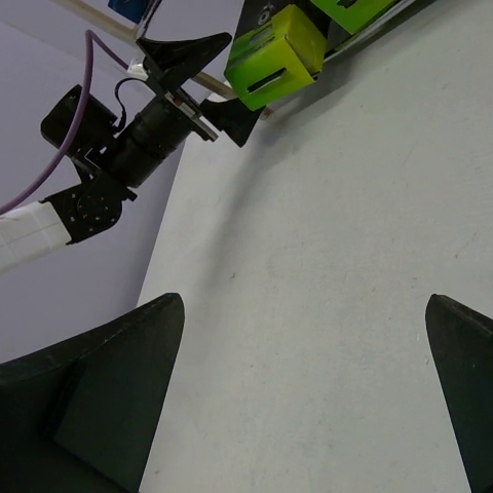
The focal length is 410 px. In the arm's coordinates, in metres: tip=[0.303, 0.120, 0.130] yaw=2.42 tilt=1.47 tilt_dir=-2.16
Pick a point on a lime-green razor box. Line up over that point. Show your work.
Lime-green razor box: pixel (276, 59)
Where the gripper would land: (489, 355)
Offset right in the picture ≈ -0.107 m
Offset up in the picture ≈ 0.309 m
Picture right, in the arm's axes = (cos(yaw), sin(yaw)) = (cos(2.42), sin(2.42)) = (-0.751, 0.661)
Picture up, in the arm's axes = (-sin(yaw), cos(yaw)) = (-0.661, -0.751)
Move = offset right · picture right + offset up · picture up = -0.107 · (-0.751, 0.661) + 0.309 · (-0.661, -0.751) = (-0.124, -0.303) m
New position = tip + move = (0.303, 0.120) + (-0.124, -0.303) = (0.179, -0.183) m
Length of the move = √((-0.124)² + (-0.303)²) = 0.327 m
Lined up before moving (within 0.02 m)? 0.327 ≥ 0.02, so no
